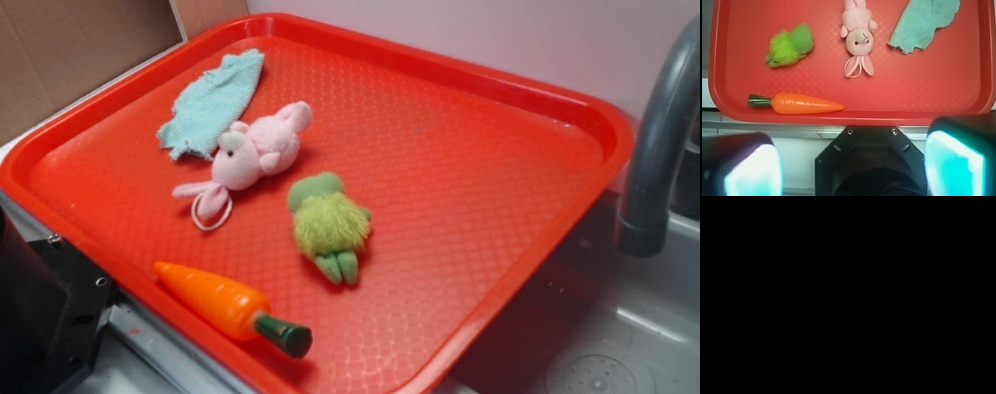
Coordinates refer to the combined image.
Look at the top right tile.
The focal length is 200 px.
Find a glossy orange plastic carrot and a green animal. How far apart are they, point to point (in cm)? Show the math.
Glossy orange plastic carrot: at (802, 103), depth ≈ 25.6 cm
Green animal: at (790, 46), depth ≈ 25.3 cm
Offset across the image ≈ 7.5 cm
Depth offset = 25.6 - 25.3 = 0.3 cm
Straight-line distance = √(offset across the image² + depth offset²) = √(7.5² + 0.3²) = 7.5 cm
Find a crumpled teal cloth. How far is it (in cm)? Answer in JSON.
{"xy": [929, 7], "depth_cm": 28.0}
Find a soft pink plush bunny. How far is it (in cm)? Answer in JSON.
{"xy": [858, 33], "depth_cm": 25.1}
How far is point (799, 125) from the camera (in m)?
0.275
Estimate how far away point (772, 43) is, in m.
0.252
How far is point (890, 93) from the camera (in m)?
0.284
